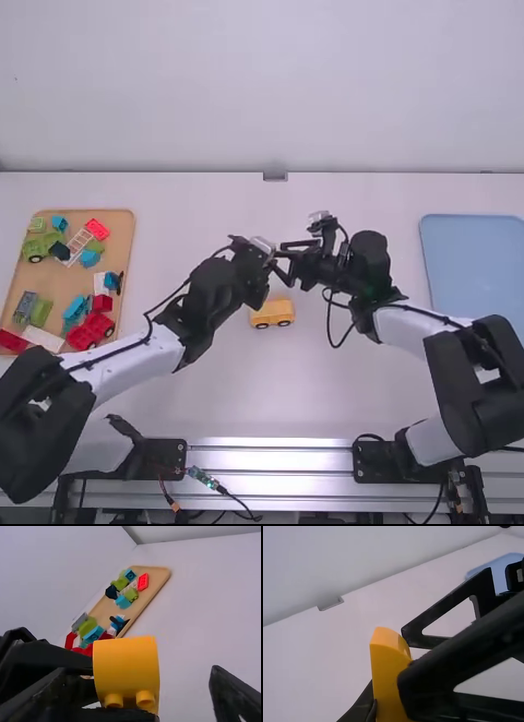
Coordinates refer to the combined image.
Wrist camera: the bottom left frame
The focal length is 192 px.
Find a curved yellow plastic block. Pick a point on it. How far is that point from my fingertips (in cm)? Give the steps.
Where the fingertips would meet: pixel (139, 677), depth ≈ 9.5 cm
Curved yellow plastic block: pixel (126, 664), depth ≈ 9.2 cm
Ahead = object depth - fingertip depth = 9.2 - 9.5 = -0.3 cm
Right of the fingertips ≈ -0.6 cm
Down from the fingertips ≈ -0.8 cm
Distance = sqrt(ahead^2 + right^2 + down^2) = sqrt((-0.3)^2 + (-0.6)^2 + (-0.8)^2) = 1.0 cm
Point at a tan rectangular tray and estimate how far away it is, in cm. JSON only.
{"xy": [156, 576], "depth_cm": 56.6}
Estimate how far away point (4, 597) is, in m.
0.66
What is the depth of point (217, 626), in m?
0.32
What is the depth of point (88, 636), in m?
0.54
